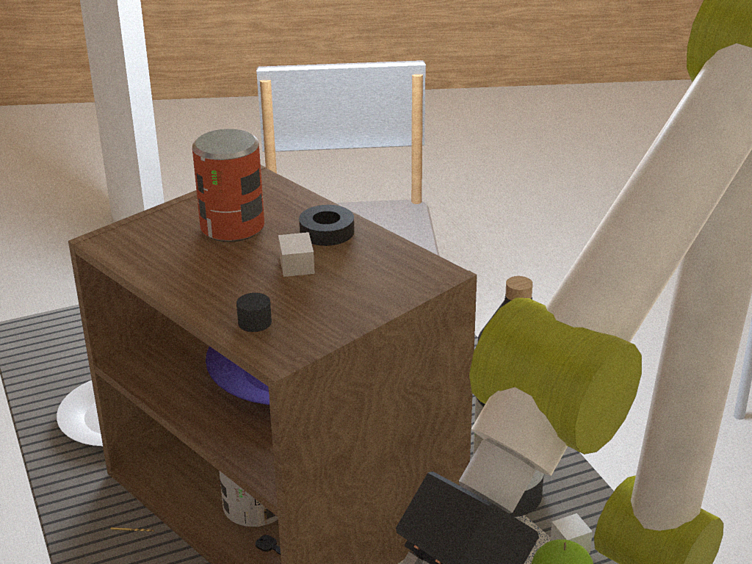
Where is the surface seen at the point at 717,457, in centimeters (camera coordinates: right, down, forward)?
(85.3, 43.8, 300.6)

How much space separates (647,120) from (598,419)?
13.129ft

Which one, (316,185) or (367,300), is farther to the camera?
(316,185)

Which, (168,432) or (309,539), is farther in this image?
(168,432)

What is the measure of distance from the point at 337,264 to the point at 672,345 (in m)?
0.381

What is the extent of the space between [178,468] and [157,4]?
353.8 cm

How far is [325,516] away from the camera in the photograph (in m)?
1.274

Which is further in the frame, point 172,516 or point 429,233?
point 429,233

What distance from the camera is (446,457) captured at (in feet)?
4.571

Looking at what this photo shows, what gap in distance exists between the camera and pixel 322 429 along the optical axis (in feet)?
3.977

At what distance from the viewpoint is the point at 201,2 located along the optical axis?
4766mm

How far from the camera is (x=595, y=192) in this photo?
13.844ft

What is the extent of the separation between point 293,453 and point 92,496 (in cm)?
43.5

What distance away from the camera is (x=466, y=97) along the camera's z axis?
495.1 cm

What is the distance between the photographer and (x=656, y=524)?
3.939 ft

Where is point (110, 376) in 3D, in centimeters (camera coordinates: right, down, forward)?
(-31.6, 11.2, 143.0)

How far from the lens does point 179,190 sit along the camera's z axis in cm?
427.3

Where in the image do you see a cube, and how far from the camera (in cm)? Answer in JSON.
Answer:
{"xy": [572, 531], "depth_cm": 140.3}
